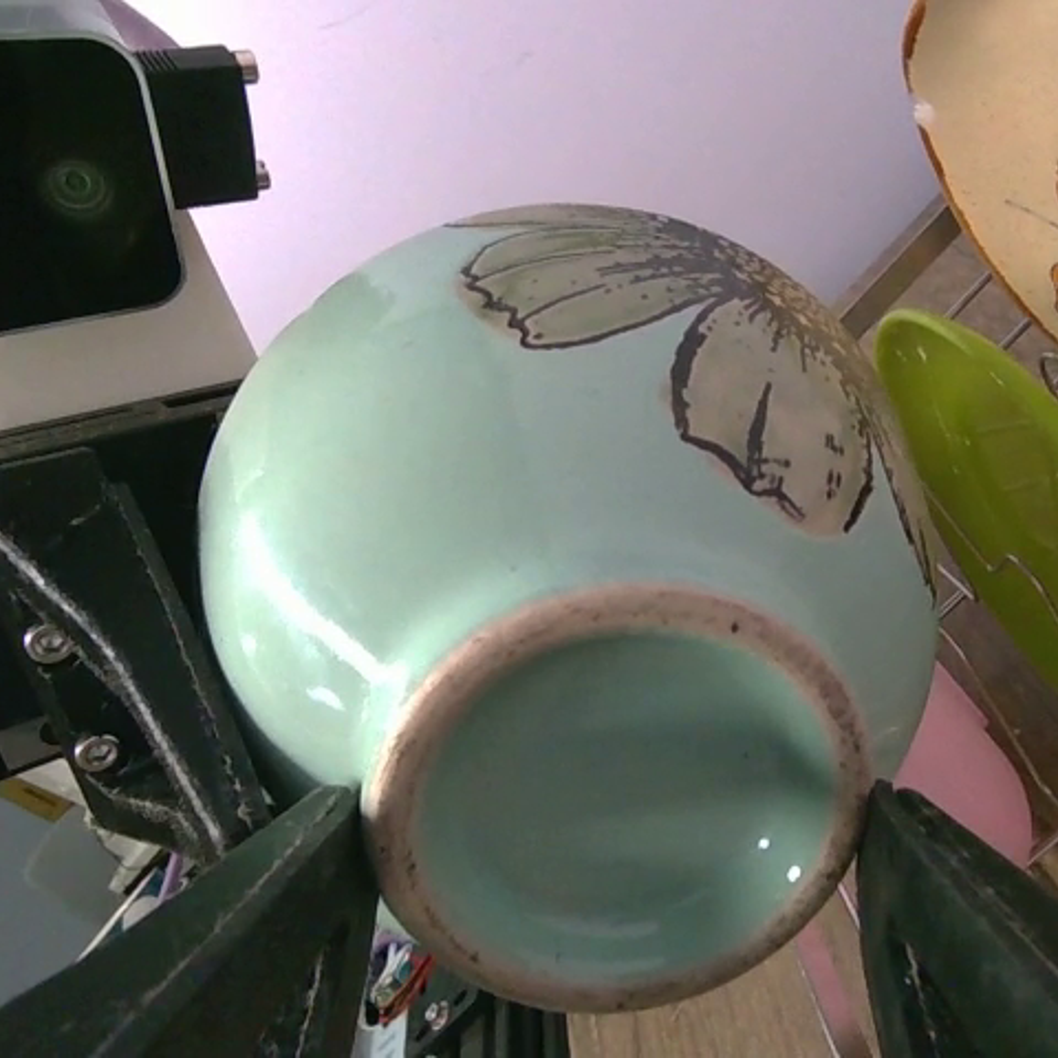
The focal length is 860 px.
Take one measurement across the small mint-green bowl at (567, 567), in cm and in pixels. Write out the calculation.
True size ≈ 7.9 cm
Edge pixels: (364, 799), (847, 338)
Size in the image = √((847 − 364)² + (799 − 338)²) = 668 px
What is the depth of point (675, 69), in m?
0.66
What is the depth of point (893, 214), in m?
0.72
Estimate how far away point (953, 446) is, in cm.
29.6
